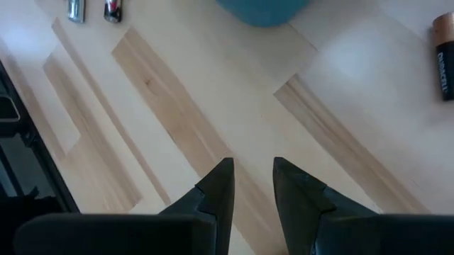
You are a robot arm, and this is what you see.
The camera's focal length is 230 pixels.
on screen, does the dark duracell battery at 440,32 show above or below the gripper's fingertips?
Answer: above
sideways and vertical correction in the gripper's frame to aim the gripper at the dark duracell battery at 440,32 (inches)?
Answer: right by 4.3, then up by 2.4
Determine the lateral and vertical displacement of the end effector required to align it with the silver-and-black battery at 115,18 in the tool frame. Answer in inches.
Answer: left by 4.8, then up by 3.1
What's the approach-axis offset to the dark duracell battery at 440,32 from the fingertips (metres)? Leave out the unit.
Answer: 0.044
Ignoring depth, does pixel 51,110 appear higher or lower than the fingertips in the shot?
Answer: higher
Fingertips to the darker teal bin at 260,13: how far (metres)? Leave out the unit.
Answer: 0.098
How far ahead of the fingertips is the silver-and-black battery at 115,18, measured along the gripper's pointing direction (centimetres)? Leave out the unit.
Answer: 15.5
